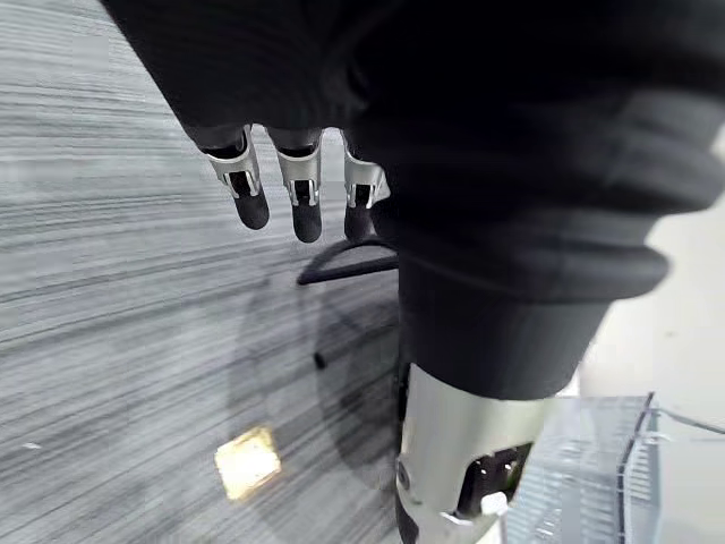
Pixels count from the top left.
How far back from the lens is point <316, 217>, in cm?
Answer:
19.5 centimetres
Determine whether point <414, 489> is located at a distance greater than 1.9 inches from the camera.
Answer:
Yes
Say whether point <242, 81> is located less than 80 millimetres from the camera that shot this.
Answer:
Yes
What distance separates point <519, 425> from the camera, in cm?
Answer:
6.1 centimetres
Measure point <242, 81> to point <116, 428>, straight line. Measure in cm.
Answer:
60.2 centimetres
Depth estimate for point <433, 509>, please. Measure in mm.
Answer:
70 millimetres
